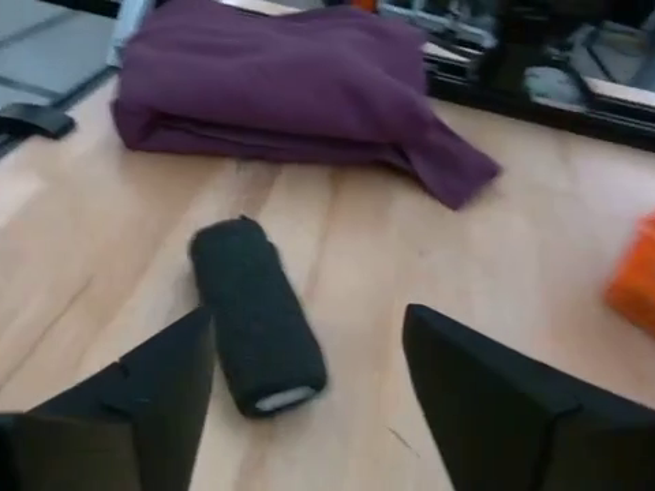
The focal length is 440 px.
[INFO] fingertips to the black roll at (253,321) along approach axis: 7.5 cm
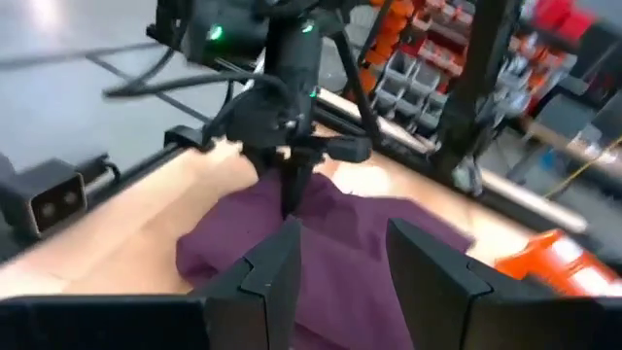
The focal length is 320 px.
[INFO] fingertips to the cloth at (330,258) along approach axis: 16.1 cm
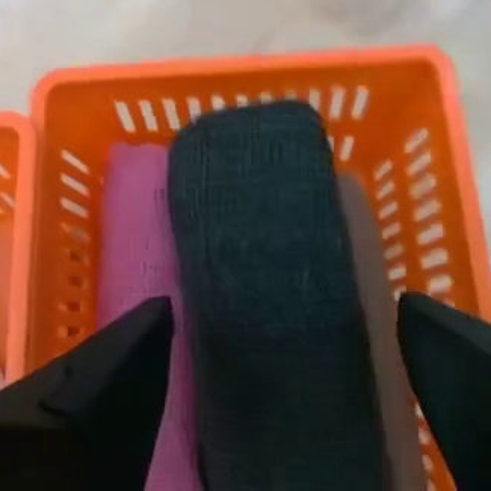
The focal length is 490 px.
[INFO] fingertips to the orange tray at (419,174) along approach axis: 3.8 cm
